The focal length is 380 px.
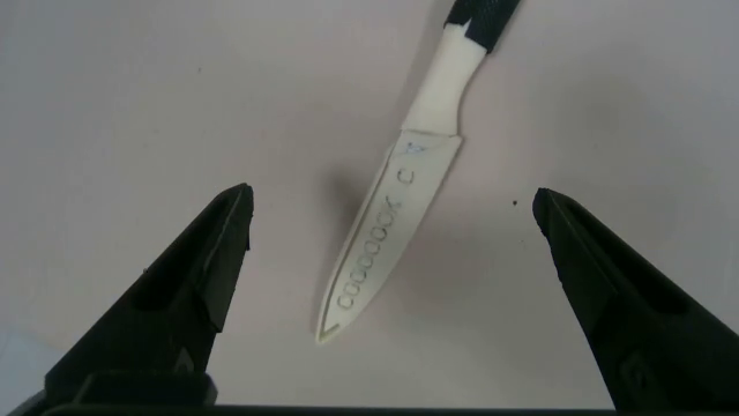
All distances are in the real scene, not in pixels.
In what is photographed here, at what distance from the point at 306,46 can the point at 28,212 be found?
0.588 ft

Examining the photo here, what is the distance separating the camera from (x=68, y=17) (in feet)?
0.63

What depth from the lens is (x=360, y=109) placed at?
0.18 m

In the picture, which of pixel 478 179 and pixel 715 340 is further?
pixel 478 179

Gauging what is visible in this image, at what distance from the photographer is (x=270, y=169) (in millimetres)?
190

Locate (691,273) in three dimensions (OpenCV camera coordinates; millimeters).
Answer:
(152, 32, 178)

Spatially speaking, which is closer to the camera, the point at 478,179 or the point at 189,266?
the point at 189,266

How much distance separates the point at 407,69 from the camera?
0.589ft

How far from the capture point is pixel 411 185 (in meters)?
0.18

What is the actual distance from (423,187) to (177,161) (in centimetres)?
12.6

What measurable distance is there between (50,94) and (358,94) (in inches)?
6.44

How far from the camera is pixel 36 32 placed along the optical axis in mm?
194

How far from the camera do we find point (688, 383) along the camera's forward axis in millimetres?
65

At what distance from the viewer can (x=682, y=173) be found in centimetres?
17.5

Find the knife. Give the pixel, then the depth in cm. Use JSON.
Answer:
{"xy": [397, 208], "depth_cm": 18.5}

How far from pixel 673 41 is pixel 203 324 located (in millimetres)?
215

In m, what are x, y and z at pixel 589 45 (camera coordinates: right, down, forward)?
(0.099, -0.073, 0.171)
